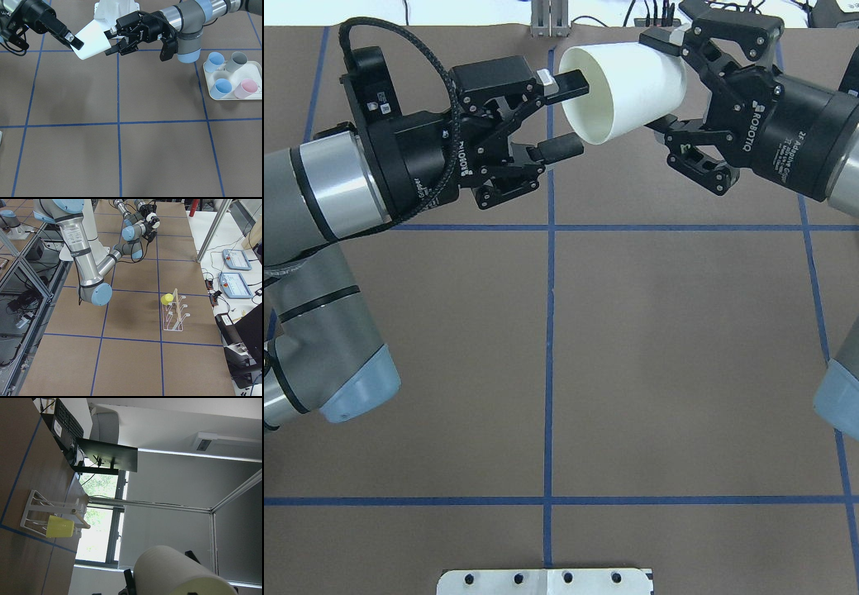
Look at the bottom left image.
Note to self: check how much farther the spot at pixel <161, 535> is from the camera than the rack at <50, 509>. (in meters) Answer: ~1.91 m
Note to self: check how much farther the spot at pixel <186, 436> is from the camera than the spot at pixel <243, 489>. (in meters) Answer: ~1.62 m
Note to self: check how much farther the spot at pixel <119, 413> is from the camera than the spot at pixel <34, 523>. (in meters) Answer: ~1.59 m
